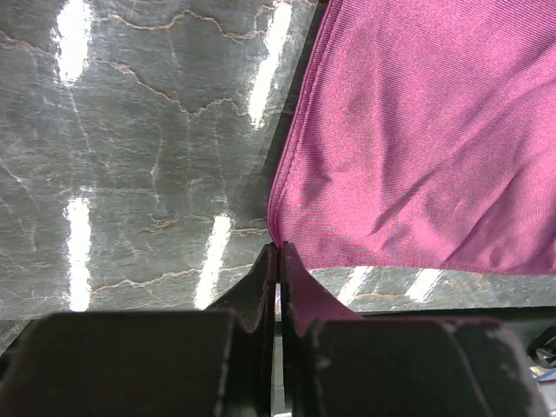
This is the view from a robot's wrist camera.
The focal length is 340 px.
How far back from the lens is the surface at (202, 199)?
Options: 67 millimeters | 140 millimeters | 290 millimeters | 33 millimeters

140 millimeters

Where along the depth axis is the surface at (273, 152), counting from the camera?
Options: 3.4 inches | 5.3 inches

5.3 inches

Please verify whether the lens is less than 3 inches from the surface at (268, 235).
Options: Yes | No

No

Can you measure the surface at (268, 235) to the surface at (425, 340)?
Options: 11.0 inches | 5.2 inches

5.2 inches

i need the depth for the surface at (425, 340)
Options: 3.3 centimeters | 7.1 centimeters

3.3 centimeters

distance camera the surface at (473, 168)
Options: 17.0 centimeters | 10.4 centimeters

17.0 centimeters

